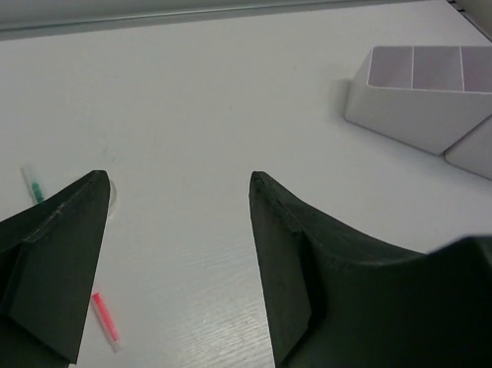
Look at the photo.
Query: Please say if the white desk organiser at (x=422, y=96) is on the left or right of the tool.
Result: right
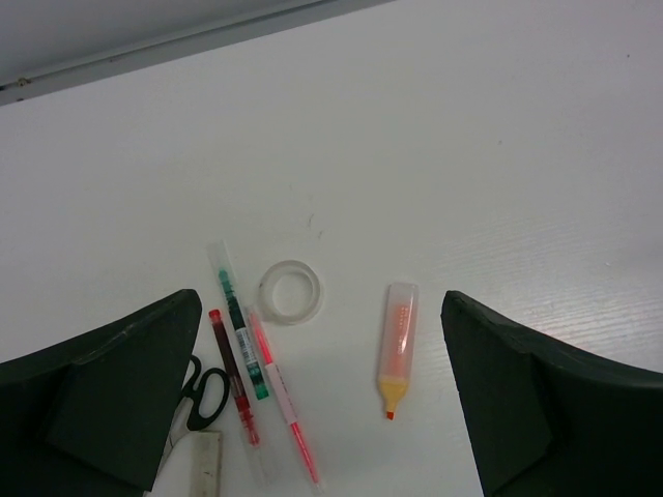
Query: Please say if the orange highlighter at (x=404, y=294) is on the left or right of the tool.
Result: right
